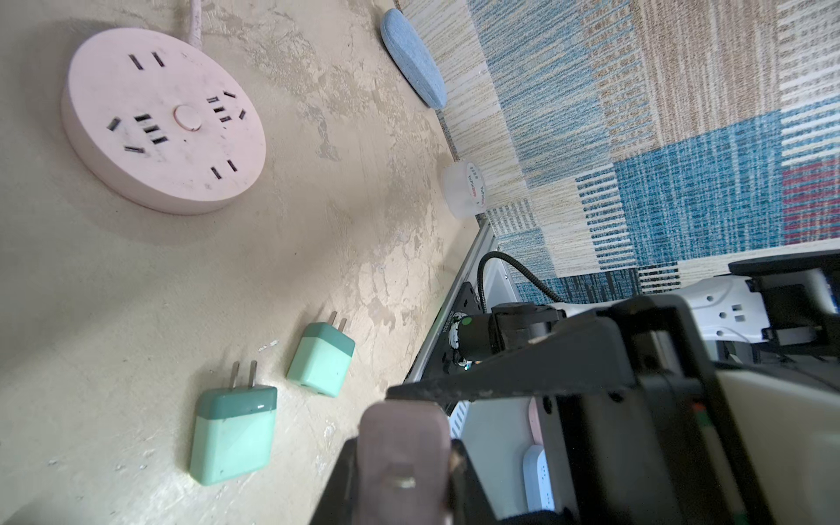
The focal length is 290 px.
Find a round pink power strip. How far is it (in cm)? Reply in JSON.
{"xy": [164, 122], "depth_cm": 17.3}
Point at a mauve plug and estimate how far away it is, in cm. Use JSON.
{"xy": [400, 423], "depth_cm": 8.2}
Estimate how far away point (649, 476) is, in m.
0.086
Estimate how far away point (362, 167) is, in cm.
35.4
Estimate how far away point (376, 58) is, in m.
0.425
